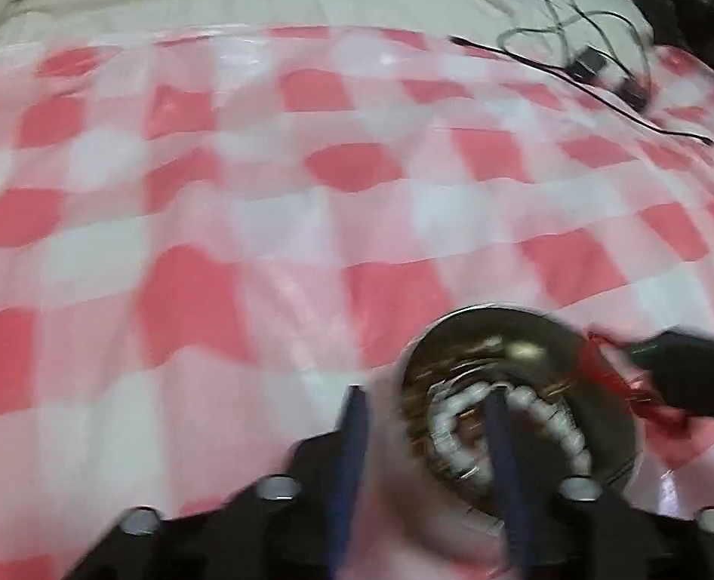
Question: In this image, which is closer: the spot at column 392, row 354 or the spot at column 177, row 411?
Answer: Looks like the spot at column 177, row 411.

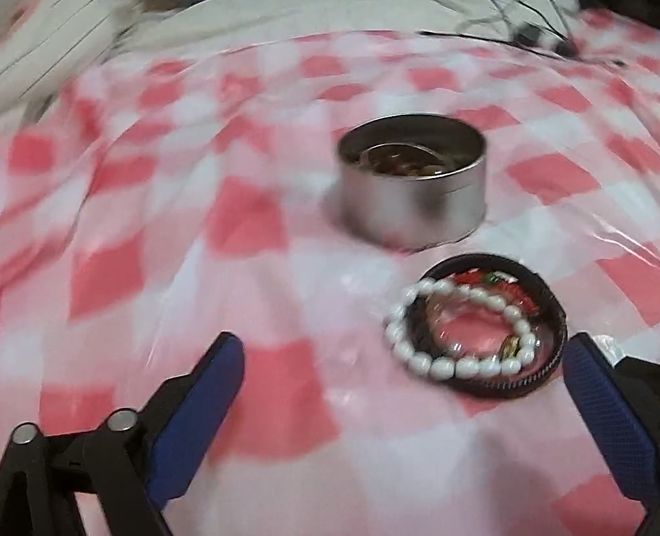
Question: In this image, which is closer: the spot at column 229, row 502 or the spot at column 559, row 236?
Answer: Looks like the spot at column 229, row 502.

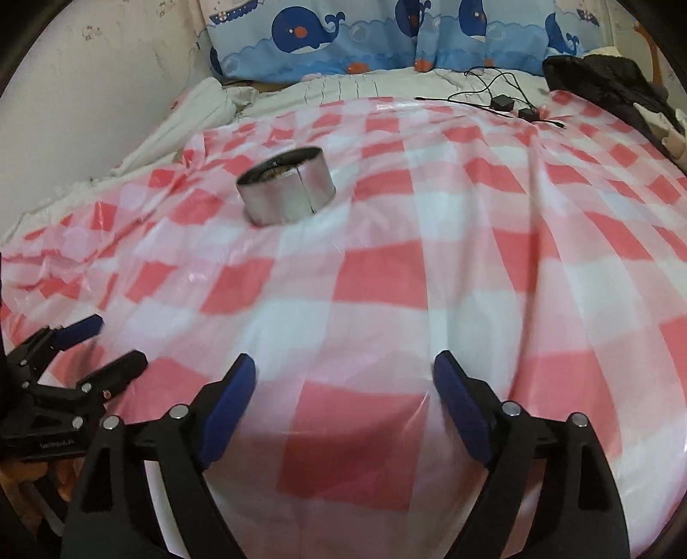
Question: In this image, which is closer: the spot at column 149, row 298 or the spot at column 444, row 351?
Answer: Looks like the spot at column 444, row 351.

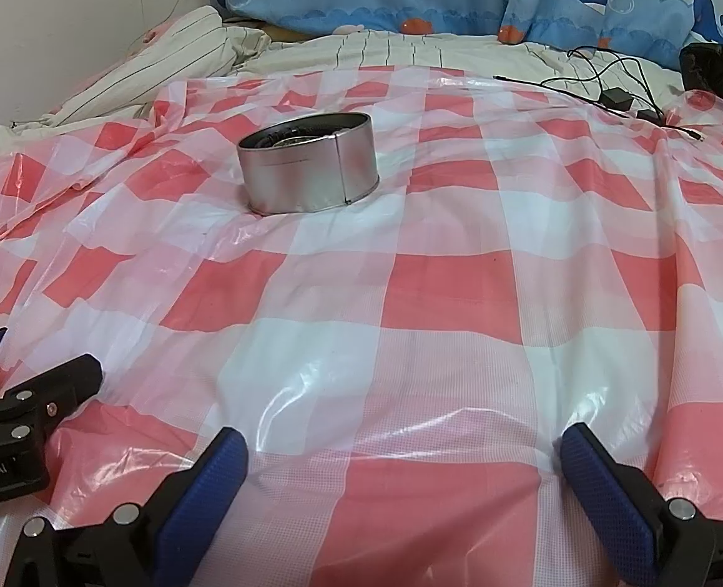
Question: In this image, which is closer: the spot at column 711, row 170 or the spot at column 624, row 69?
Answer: Looks like the spot at column 711, row 170.

